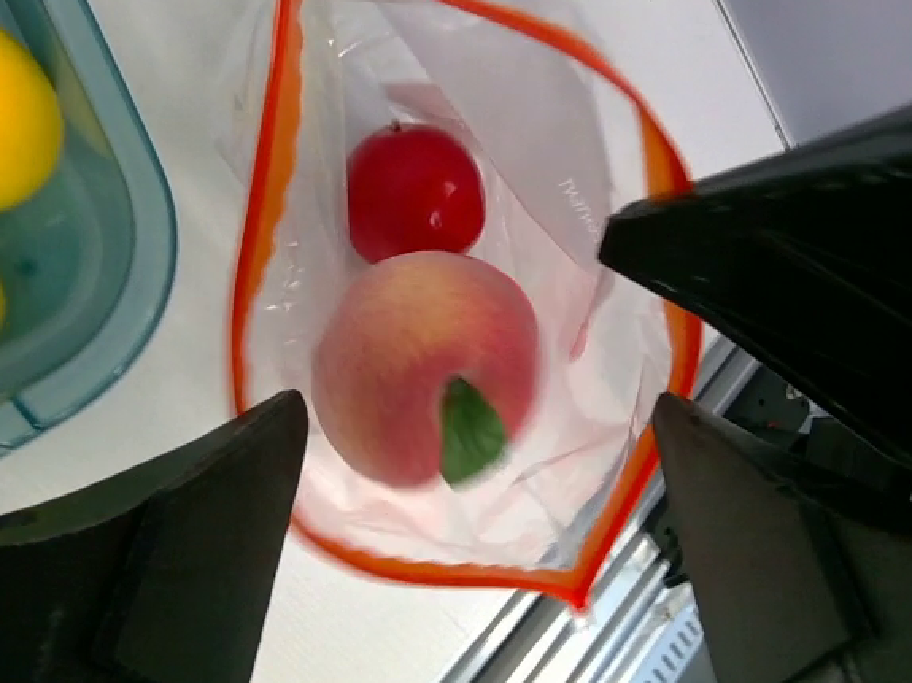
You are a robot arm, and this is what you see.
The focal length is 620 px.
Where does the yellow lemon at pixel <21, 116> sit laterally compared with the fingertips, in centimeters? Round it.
Left by 17 centimeters.

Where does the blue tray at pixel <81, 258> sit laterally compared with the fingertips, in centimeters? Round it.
Left by 19 centimeters.

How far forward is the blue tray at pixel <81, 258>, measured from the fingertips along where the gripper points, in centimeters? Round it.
Approximately 13 centimeters.

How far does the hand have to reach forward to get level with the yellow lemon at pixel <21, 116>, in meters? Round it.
Approximately 0.12 meters.

